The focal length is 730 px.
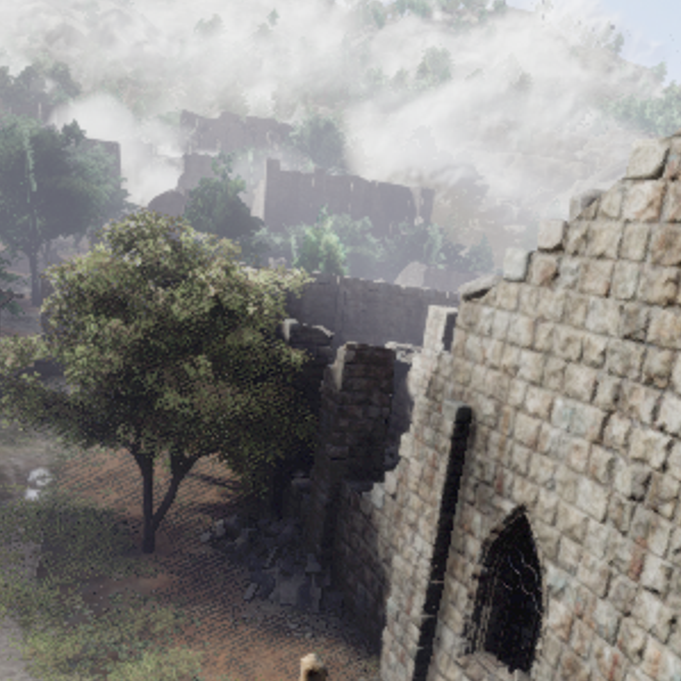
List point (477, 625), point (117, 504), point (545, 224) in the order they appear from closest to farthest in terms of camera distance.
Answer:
1. point (545, 224)
2. point (477, 625)
3. point (117, 504)

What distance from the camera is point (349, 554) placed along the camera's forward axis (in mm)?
16785

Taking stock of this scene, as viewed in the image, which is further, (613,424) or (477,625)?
(477,625)

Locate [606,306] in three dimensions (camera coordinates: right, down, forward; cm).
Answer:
(351, -40, 940)

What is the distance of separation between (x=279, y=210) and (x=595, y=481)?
74.5m

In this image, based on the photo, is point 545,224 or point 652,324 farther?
point 545,224

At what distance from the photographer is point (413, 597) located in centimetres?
1300

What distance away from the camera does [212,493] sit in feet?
79.1

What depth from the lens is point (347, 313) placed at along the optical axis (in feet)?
106

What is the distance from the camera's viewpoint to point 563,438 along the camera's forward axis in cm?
998

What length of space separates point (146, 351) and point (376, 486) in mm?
6287

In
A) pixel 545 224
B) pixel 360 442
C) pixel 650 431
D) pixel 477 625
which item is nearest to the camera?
pixel 650 431

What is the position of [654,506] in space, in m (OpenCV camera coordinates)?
(3.80, 2.01, 8.25)

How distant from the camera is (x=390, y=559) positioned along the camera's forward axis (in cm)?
1472

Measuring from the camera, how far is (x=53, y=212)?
58.5 m

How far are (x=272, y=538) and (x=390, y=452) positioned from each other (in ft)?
20.7

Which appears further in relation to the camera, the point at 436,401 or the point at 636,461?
the point at 436,401

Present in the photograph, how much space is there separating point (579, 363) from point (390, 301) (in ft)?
78.2

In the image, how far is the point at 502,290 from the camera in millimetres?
11713

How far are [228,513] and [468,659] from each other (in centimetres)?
1196

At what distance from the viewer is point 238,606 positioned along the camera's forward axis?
16.4 meters

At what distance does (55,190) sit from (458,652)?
5402 cm

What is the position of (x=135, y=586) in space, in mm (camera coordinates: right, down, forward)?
(-4784, 5907, 17047)
